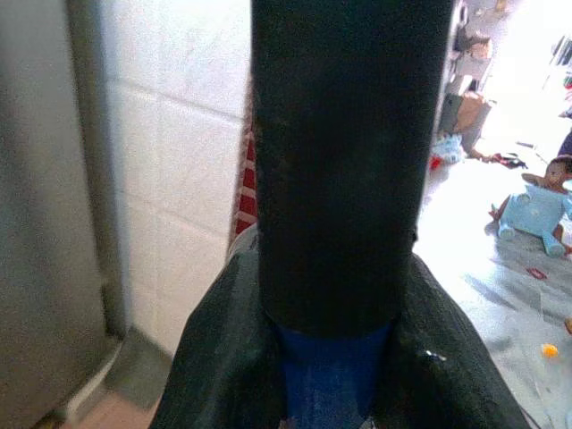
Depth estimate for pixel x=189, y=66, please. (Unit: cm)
57.0 cm
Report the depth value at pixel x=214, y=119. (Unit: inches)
23.1 in
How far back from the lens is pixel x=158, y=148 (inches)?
26.5 in
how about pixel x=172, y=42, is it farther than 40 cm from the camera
Yes
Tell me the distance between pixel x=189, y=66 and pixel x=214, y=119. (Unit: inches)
3.5 in
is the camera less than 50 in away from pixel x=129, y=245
Yes
